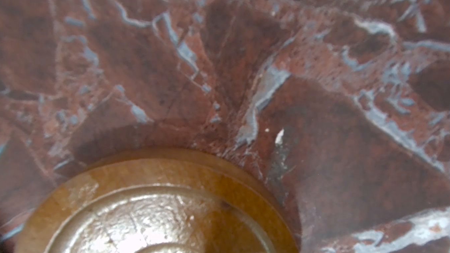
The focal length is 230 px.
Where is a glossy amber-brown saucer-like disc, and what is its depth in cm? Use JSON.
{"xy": [122, 234], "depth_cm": 8.2}
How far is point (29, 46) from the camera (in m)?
0.069
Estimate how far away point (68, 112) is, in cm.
7.6
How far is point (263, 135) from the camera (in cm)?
8.5
